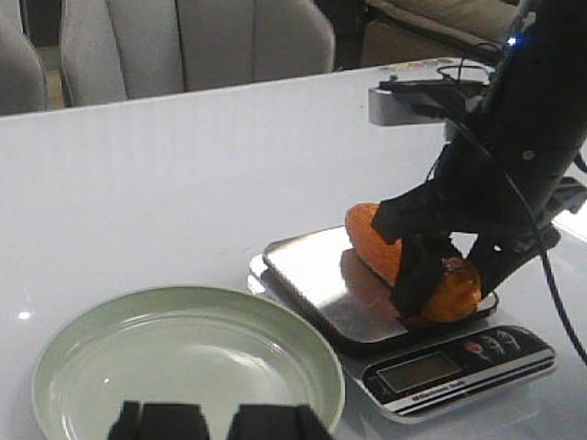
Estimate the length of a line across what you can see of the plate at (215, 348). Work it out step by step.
Actual size ~ 19.5 cm
Opposite edges: (36, 367), (343, 400)
Apparent size = sqrt((343 - 36)**2 + (400 - 367)**2) = 309 px
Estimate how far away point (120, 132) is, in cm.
84.9
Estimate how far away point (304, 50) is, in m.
1.211
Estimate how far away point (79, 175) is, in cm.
74.7
